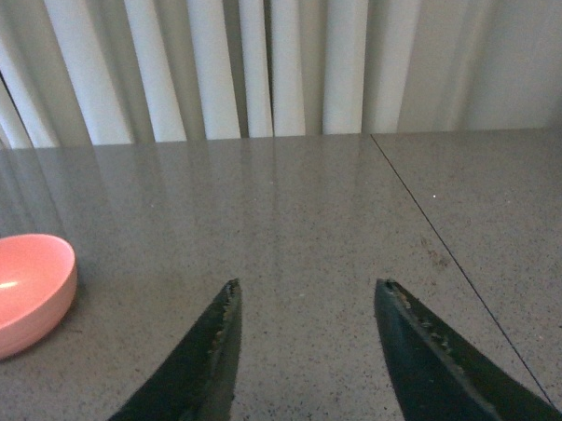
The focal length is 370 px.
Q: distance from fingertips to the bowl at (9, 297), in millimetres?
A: 379 mm.
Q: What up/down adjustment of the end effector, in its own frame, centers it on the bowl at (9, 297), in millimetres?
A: Down 193 mm.
